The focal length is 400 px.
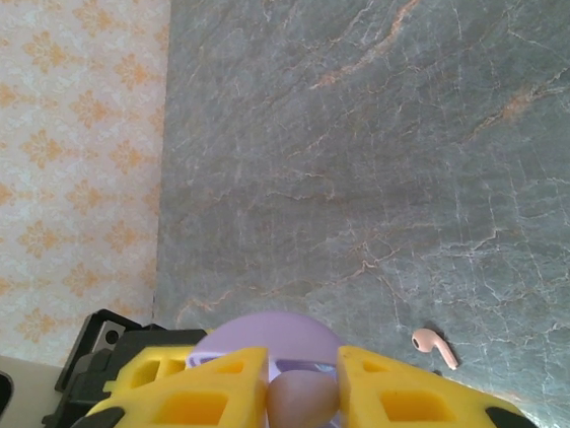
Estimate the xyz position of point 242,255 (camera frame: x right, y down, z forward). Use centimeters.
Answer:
(-4.8, 4.7, 45.5)

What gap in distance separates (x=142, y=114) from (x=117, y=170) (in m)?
0.109

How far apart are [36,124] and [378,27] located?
546 millimetres

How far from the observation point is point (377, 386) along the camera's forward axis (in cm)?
6.9

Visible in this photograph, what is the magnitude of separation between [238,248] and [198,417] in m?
0.390

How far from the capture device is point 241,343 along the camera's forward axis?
0.102 m

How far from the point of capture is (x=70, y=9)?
615 mm

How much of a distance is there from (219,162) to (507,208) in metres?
0.350

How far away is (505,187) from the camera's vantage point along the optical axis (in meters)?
0.226

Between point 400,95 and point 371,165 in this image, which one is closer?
point 400,95

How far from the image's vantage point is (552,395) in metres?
0.206

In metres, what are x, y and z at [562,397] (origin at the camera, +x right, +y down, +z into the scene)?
(0.147, 0.097, 0.202)

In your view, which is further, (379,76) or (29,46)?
(29,46)

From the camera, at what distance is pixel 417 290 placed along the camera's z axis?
0.273m

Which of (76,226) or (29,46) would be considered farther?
(76,226)

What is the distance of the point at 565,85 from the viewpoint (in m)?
0.201

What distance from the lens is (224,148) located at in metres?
0.488
